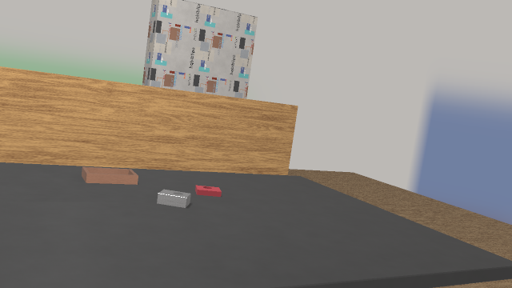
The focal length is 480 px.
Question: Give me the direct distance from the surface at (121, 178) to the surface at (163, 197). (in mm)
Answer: 204mm.

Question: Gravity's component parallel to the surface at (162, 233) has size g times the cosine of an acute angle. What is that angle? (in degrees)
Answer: 90 degrees.

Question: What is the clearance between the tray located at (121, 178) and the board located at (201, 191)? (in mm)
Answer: 156mm.

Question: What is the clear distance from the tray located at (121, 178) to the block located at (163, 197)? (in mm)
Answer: 148mm.

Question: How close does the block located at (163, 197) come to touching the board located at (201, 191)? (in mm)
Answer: 100mm.

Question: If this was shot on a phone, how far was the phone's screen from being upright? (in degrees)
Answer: 6 degrees.

